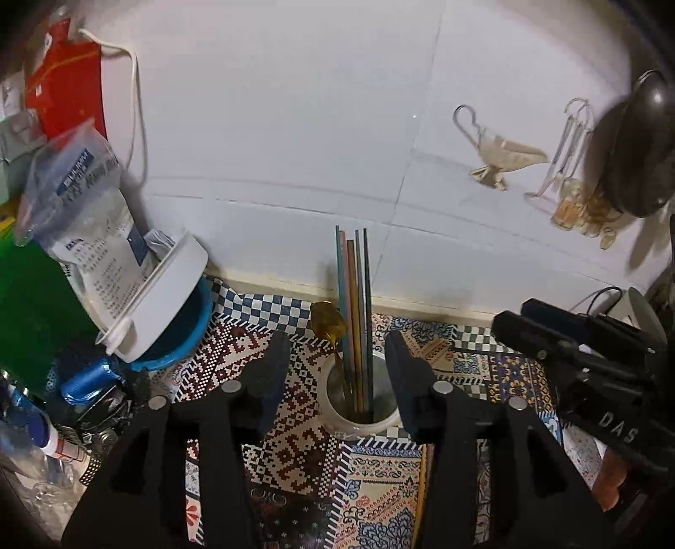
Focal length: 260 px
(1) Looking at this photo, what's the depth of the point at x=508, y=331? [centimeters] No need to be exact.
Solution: Close to 11 cm.
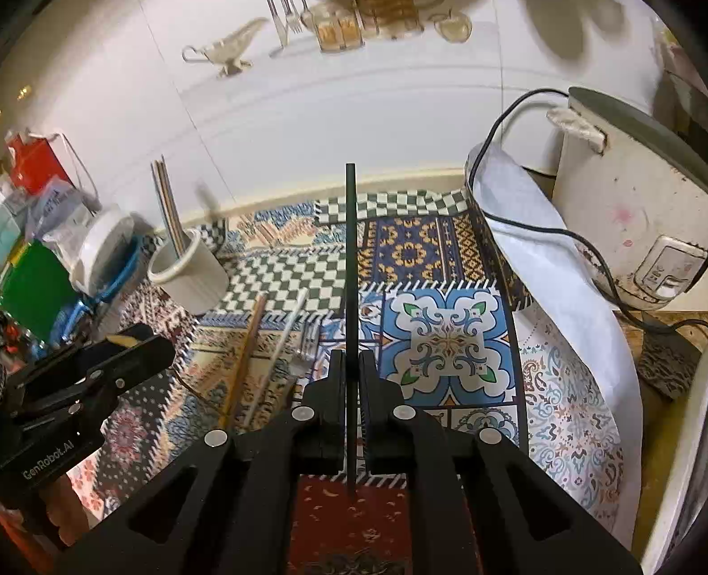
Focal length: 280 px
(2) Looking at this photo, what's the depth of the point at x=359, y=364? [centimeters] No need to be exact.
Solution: Close to 11 cm.
